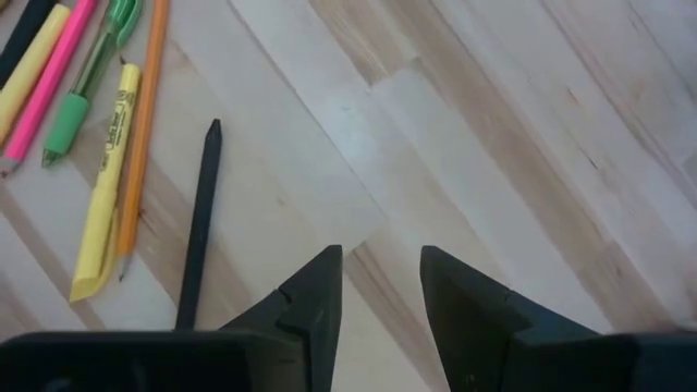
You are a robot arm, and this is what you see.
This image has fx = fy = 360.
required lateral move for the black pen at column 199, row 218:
Left
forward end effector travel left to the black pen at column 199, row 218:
4 in
